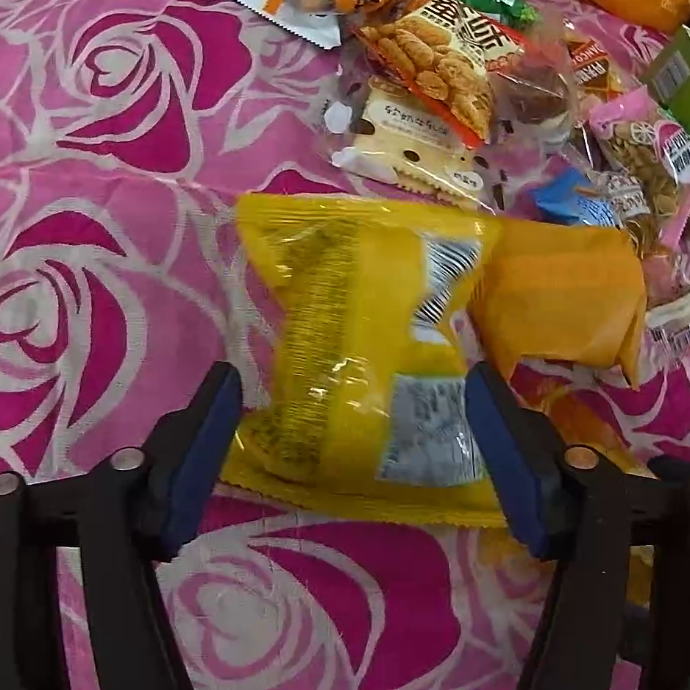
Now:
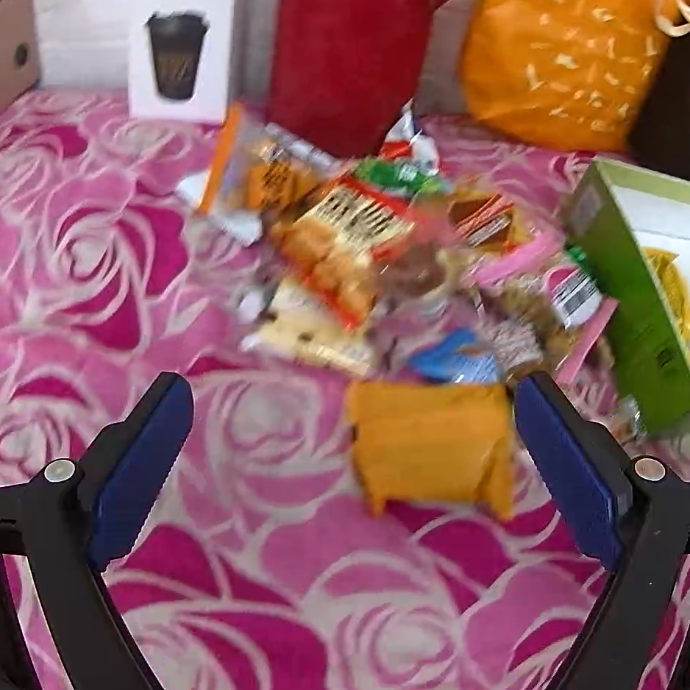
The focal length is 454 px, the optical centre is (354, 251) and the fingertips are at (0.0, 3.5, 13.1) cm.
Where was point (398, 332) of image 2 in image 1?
[504, 166]
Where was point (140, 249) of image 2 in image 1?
[185, 57]
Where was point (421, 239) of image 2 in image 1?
[533, 63]
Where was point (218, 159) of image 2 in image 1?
out of view
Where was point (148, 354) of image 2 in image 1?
[201, 176]
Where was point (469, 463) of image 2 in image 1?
[610, 319]
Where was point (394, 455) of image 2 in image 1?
[529, 304]
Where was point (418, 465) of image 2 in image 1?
[557, 316]
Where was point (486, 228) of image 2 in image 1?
[587, 69]
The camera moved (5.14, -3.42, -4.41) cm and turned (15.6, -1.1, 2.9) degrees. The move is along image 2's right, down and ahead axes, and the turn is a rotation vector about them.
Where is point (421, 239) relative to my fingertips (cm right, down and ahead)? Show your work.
Match in image 1: (533, 63)
Lens distortion: too large to triangulate
Depth ≈ 25.4 cm
Right of the camera = (x - centre x) * depth / focal length = (421 - 354) * 25.4 / 454 = 3.7 cm
Down from the camera = (y - centre y) * depth / focal length = (239 - 251) * 25.4 / 454 = -0.7 cm
Offset = (right, down, depth) - fingertips = (3.7, -0.7, 25.4) - (0.0, 3.5, 13.1) = (3.7, -4.2, 12.3) cm
Would closing now pinch that exact spot? no
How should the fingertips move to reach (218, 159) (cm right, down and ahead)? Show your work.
Match in image 1: out of view, so can't triangulate
Depth ≈ 26.1 cm
Right of the camera ≈ -8.1 cm
Down from the camera ≈ -5.5 cm
Offset = (right, down, depth) - fingertips = (-8.1, -5.5, 26.1) - (0.0, 3.5, 13.1) = (-8.1, -9.0, 13.0) cm
Would closing now pinch that exact spot? no
